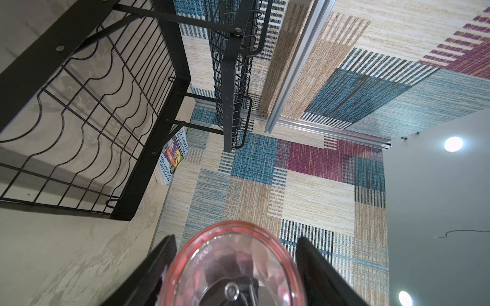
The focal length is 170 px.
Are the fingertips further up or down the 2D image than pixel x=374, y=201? Down.
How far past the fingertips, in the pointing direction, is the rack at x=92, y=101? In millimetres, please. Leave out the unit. 236
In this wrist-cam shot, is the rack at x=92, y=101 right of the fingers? No.
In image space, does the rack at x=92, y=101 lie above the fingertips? Yes.
